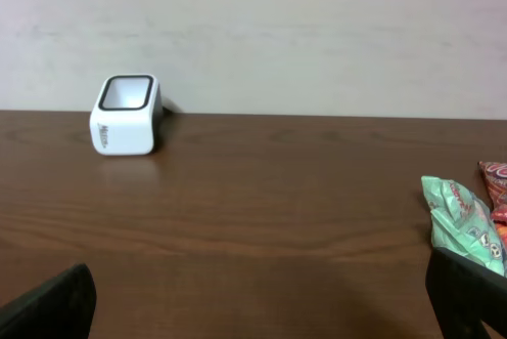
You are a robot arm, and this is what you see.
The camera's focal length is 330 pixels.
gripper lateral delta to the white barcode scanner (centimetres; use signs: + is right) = -17.2
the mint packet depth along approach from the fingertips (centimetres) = 17.2
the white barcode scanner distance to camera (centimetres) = 45.4
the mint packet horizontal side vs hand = right
